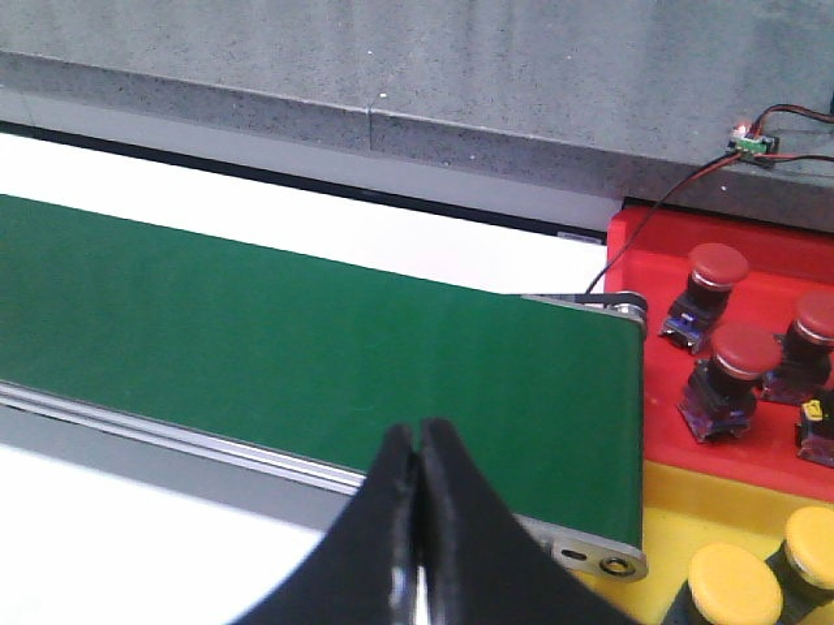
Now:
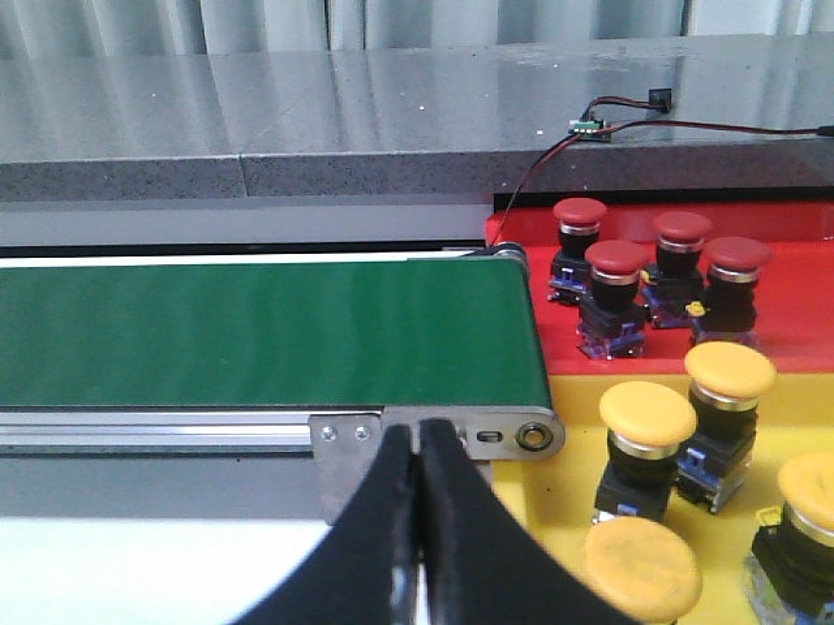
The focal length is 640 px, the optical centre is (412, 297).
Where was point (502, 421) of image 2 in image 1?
[588, 548]
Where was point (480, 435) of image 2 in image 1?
[564, 551]
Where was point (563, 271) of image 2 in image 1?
[682, 316]
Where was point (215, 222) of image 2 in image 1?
[334, 163]
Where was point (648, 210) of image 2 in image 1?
[793, 243]
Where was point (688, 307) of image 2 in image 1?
[805, 406]
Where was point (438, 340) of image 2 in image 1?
[541, 424]
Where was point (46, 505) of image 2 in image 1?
[169, 478]
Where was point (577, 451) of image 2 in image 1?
[651, 536]
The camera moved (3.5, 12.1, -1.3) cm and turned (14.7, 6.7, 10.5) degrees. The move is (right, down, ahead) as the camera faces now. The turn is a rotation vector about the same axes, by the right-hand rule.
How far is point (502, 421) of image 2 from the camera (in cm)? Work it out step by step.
Match in image 1: (588, 548)
Lens distortion: small
With the camera's turn undone = (588, 548) rotated by (-14.7, -6.7, -10.5) degrees = (591, 715)
Disparity in y = 715 − 421 = 294 px
Pixels from centre = 715 − 297 = 418 px
Depth = (focal length × move down − pixels from centre × move ahead) / disparity = (640 × 12.1 − 418 × (-1.3)) / 294 = (7744 − (-543.4)) / 294 = 8287.4 / 294 = 28.2 cm
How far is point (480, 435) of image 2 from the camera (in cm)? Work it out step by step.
Match in image 1: (564, 551)
Lens distortion: small
With the camera's turn undone = (564, 551) rotated by (-14.7, -6.7, -10.5) degrees = (567, 725)
Disparity in y = 725 − 435 = 290 px
Pixels from centre = 725 − 297 = 428 px
Depth = (focal length × move down − pixels from centre × move ahead) / disparity = (640 × 12.1 − 428 × (-1.3)) / 290 = (7744 − (-556.4)) / 290 = 8300.4 / 290 = 28.6 cm
